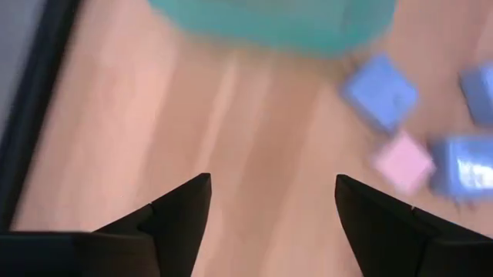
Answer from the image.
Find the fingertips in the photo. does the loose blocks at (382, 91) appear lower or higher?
The loose blocks at (382, 91) is higher in the photo.
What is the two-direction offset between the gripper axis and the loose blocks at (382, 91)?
It's 107 millimeters to the right and 22 millimeters up in the gripper's frame.
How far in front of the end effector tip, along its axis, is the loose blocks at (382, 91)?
Estimated 124 millimeters.
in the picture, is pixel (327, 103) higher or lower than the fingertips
Pixel (327, 103) is higher in the picture.
